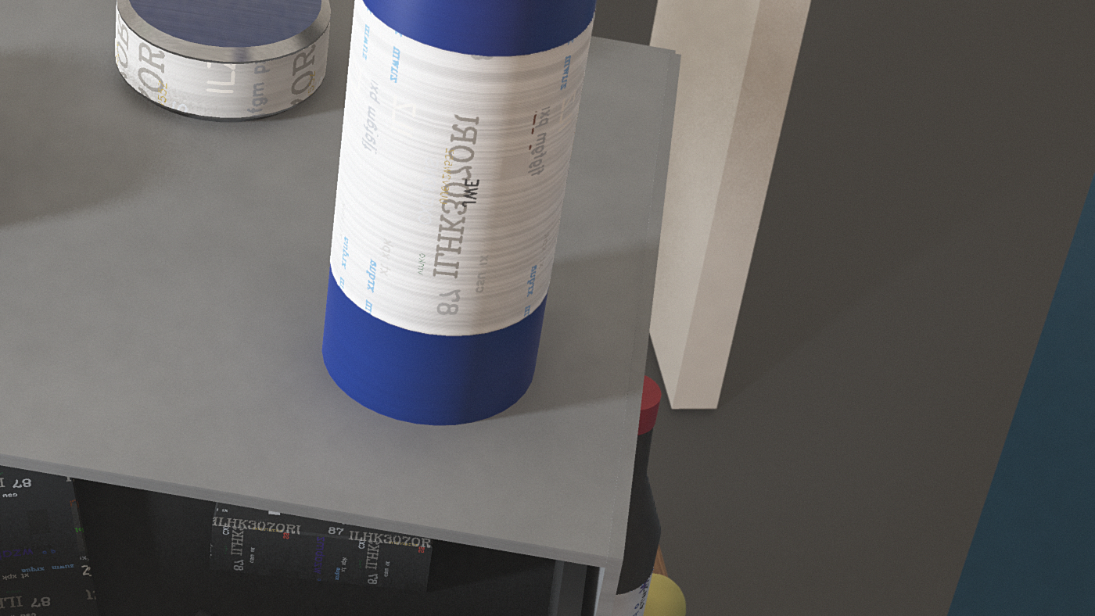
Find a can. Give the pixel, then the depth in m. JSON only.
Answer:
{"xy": [223, 55], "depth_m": 0.922}

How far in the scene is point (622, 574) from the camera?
1.244 m

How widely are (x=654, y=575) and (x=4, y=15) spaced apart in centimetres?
56.0

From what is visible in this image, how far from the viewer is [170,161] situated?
3.015 ft

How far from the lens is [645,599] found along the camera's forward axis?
4.197 ft

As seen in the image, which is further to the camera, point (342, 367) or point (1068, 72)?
point (1068, 72)

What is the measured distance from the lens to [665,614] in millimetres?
1365

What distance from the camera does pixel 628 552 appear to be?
1.238 meters

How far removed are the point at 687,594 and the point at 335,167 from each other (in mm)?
1594

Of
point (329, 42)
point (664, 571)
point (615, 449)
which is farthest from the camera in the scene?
point (664, 571)

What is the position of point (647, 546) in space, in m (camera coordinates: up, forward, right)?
(-0.125, 1.245, 0.052)

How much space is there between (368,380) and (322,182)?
133 millimetres

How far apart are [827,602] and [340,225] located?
5.777ft

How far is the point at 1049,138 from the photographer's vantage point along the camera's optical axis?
325.6cm

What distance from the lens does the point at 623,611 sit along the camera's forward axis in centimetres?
126.4

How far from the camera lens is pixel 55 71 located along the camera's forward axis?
0.957 meters

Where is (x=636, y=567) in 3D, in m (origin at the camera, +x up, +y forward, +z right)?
(-0.135, 1.245, 0.046)

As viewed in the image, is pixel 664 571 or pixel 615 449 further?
pixel 664 571
